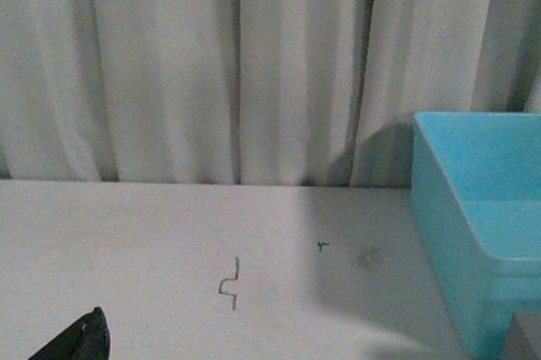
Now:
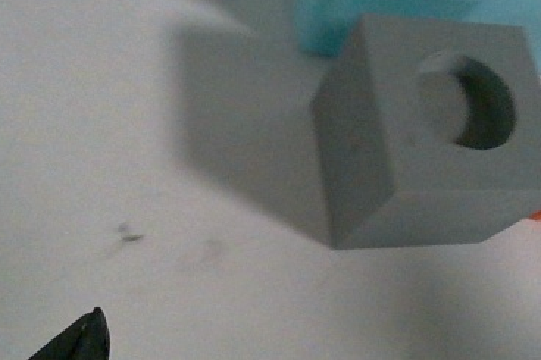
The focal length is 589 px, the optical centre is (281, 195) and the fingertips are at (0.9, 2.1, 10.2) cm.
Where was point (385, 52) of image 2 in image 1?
out of view
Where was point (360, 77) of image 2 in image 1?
[527, 357]
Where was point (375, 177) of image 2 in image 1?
out of view
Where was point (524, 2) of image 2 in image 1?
out of view
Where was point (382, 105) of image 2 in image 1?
out of view
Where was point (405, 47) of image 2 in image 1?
out of view
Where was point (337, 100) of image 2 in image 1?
out of view
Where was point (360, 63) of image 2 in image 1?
[525, 349]
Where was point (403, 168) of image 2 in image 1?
out of view
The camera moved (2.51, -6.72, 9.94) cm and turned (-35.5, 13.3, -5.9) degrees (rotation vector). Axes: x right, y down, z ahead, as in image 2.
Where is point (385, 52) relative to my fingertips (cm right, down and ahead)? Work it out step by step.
In image 1: out of view, so can't triangulate
Estimated depth ≈ 25.6 cm
Right of the camera = (x - centre x) × depth / focal length = (385 - 281) × 25.6 / 589 = 4.5 cm
Down from the camera = (y - centre y) × depth / focal length = (52 - 195) × 25.6 / 589 = -6.2 cm
Offset = (right, down, depth) - fingertips = (4.5, -6.2, 25.6) - (0.9, 2.1, 10.2) = (3.6, -8.3, 15.4) cm
Between the fingers? no
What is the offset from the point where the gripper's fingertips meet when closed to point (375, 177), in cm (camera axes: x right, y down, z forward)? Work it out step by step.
In image 1: out of view, so can't triangulate
Estimated depth ≈ 24.9 cm
Right of the camera = (x - centre x) × depth / focal length = (375 - 281) × 24.9 / 589 = 4.0 cm
Down from the camera = (y - centre y) × depth / focal length = (177 - 195) × 24.9 / 589 = -0.8 cm
Offset = (right, down, depth) - fingertips = (4.0, -0.8, 24.9) - (0.9, 2.1, 10.2) = (3.1, -2.9, 14.7) cm
Between the fingers? no
